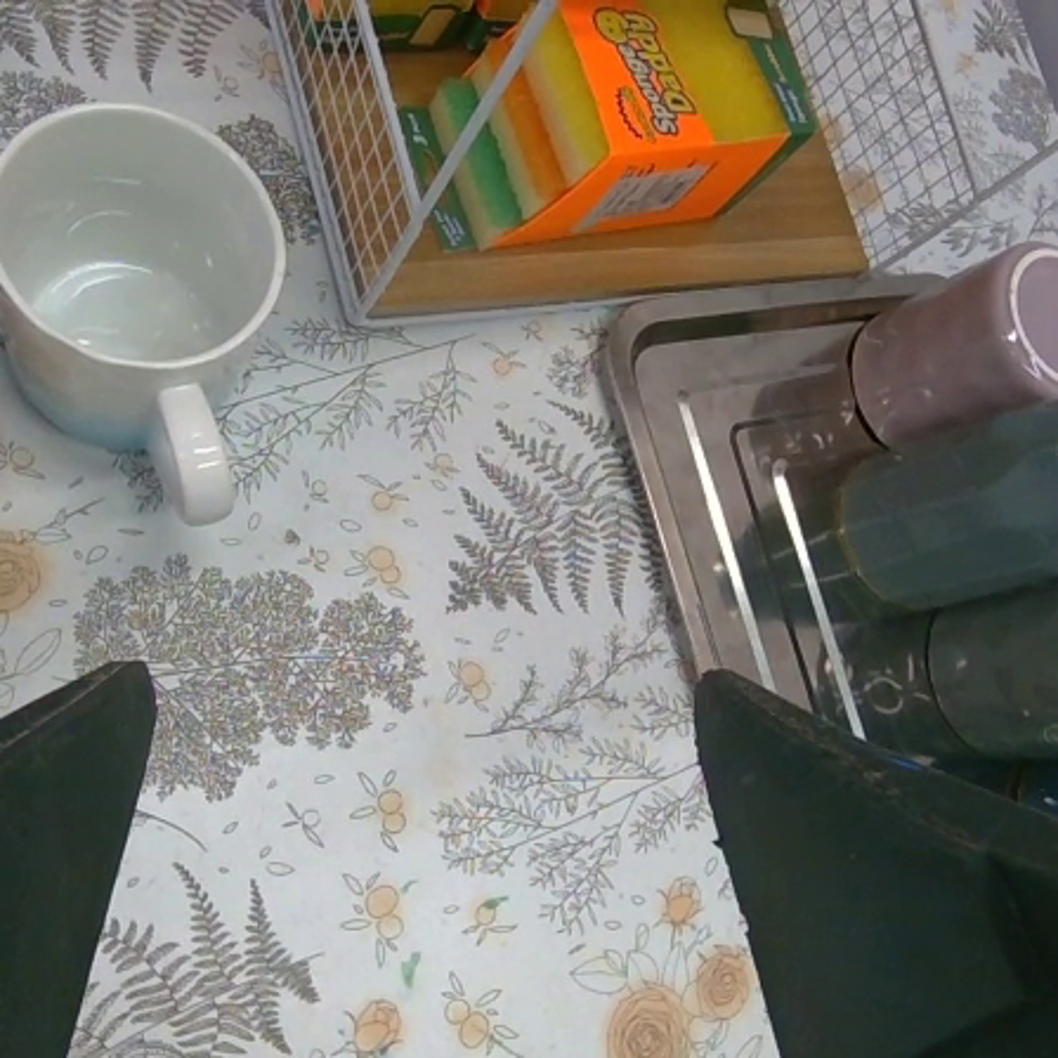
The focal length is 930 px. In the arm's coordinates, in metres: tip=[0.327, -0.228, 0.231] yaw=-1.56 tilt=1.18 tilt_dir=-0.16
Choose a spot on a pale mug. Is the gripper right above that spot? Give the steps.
Pale mug: at (135, 246)
Where the gripper would land: (209, 768)
Offset right in the picture ≈ -0.046 m
Offset up in the picture ≈ 0.186 m
Picture right, in the arm's axes = (cos(yaw), sin(yaw)) = (cos(-1.56), sin(-1.56)) = (0.011, -1.000)
Picture up, in the arm's axes = (-sin(yaw), cos(yaw)) = (1.000, 0.011)
Move = offset right * picture right + offset up * picture up = -0.046 * (0.011, -1.000) + 0.186 * (1.000, 0.011) = (0.185, 0.048) m
Goal = tip + move = (0.327, -0.228) + (0.185, 0.048) = (0.512, -0.180) m
Length of the move = sqrt(0.185^2 + 0.048^2) = 0.191 m
Lined up (within 0.02 m)? 0.191 >= 0.02, so no
